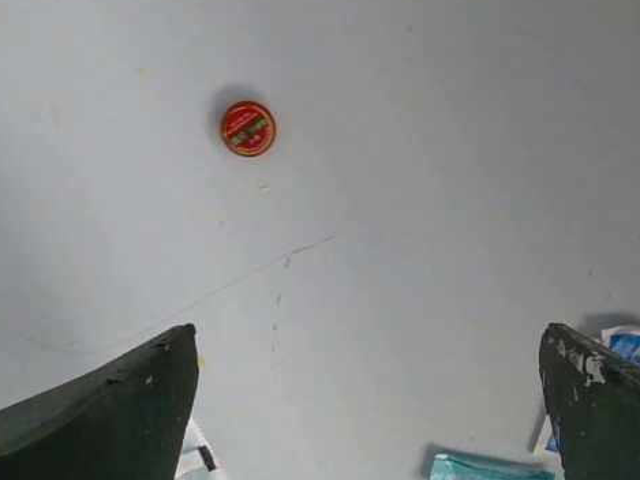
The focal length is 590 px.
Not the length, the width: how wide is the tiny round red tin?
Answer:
2.5 centimeters
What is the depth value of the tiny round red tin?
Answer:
27.4 centimeters
